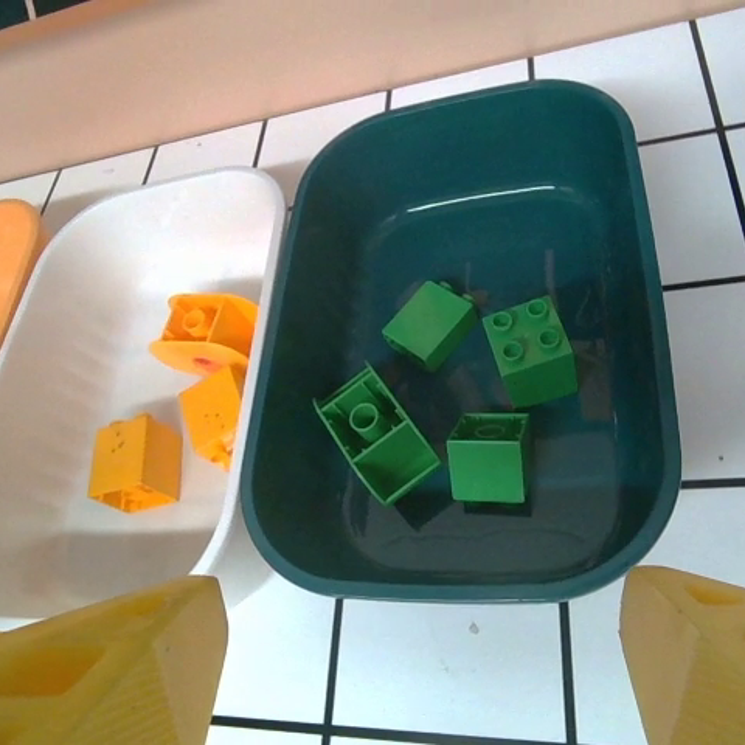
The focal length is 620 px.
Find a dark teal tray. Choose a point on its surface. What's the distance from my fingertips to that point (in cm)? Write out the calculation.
Where the fingertips would meet: at (419, 605), depth: about 9.3 cm
Dark teal tray: at (647, 450), depth: about 23.0 cm
Ahead = object depth - fingertip depth = 23.0 - 9.3 = 13.7 cm
Right of the fingertips: about 8.9 cm
Down from the fingertips: about -0.7 cm
Distance = sqrt(ahead^2 + right^2 + down^2) = sqrt(13.7^2 + 8.9^2 + (-0.7)^2) = 16.4 cm
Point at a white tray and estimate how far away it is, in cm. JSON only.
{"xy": [51, 514], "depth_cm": 33.5}
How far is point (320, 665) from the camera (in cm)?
26.8
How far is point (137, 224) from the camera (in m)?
0.378
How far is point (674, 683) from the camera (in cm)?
7.5
